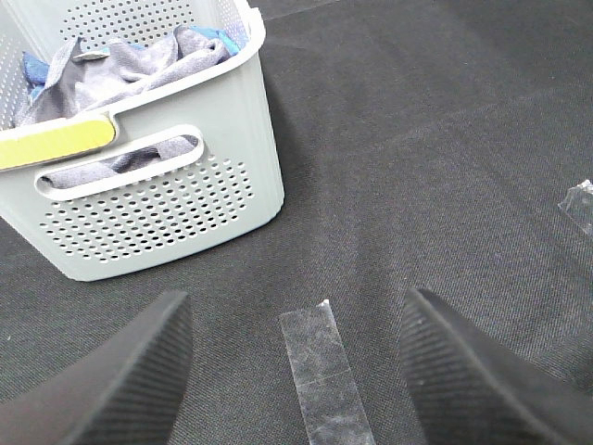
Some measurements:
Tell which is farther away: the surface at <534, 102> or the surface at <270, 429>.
The surface at <534, 102>.
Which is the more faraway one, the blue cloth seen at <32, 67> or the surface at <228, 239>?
The blue cloth seen at <32, 67>.
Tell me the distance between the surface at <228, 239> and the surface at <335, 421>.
About 189 mm.
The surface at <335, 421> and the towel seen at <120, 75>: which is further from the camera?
The towel seen at <120, 75>.
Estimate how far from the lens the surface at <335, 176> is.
About 486 mm.
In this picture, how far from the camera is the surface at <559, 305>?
About 364 mm.
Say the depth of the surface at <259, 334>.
About 382 mm.
